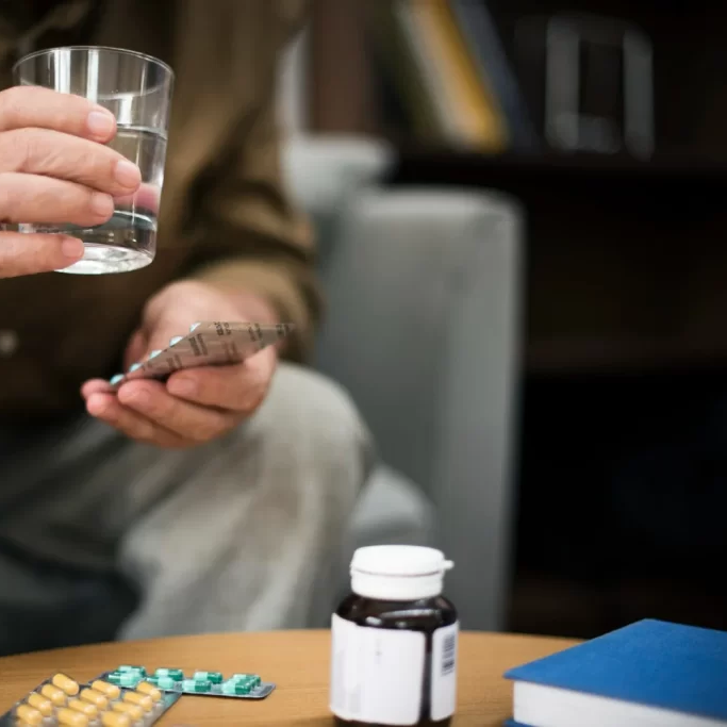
1. 40mm of clearance, enough for the glass of water at (133, 139)?
[1] Yes
[2] No
2
2. Report the longest visible dimension of the white bottle cap.
[1] 18mm
[2] 37mm
2
